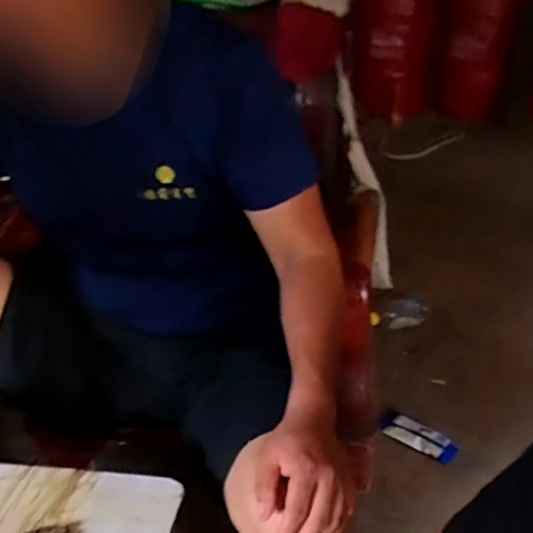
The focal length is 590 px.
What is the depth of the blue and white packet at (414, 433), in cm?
136.0
